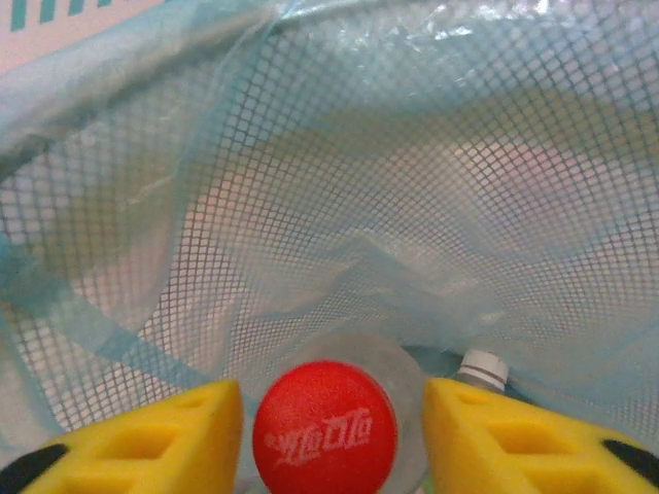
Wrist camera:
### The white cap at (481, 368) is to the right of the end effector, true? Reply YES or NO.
YES

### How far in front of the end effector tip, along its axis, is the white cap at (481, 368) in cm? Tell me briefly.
Roughly 13.9 cm.

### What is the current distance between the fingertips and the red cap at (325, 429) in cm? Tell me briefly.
It measures 1.3 cm.

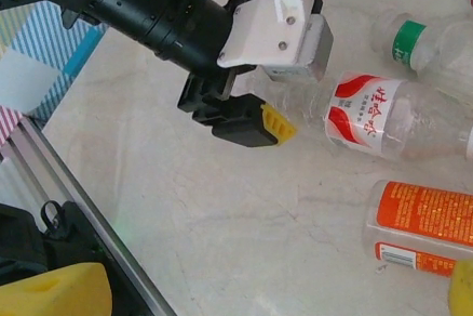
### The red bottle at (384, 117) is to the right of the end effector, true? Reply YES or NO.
YES

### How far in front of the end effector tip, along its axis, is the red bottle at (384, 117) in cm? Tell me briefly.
Roughly 21.2 cm.

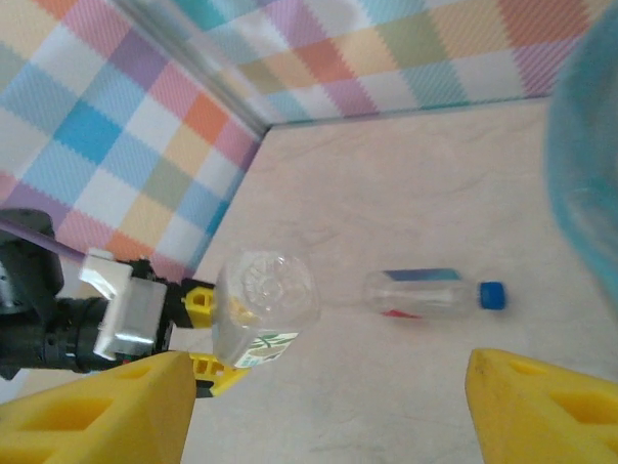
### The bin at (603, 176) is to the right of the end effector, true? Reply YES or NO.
YES

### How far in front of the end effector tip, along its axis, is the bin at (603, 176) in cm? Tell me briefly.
Roughly 10.9 cm.

